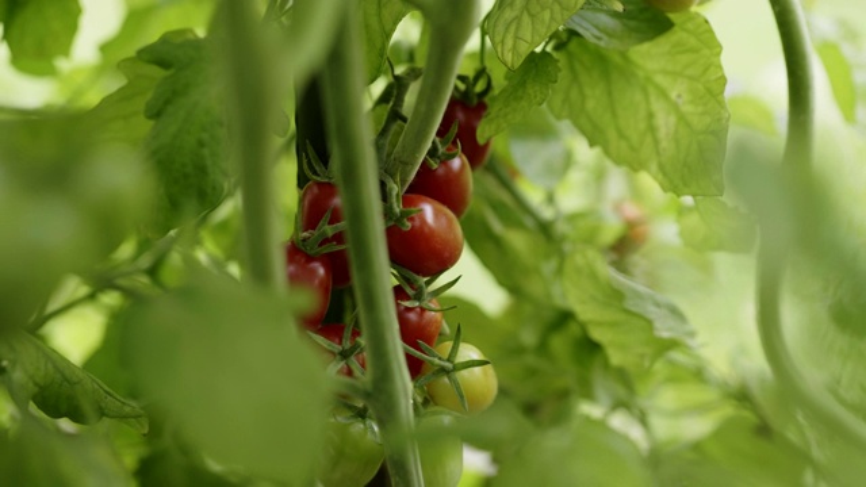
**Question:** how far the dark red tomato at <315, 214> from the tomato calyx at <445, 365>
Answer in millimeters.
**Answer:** 75 millimeters

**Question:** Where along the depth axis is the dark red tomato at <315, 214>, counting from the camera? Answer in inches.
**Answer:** 22.9 inches

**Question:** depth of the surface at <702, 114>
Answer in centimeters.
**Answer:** 64.5 centimeters

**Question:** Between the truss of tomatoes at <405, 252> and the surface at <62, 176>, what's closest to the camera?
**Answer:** The surface at <62, 176>

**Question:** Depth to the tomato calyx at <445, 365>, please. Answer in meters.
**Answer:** 0.570 meters

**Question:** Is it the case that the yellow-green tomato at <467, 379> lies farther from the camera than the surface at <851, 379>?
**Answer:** Yes

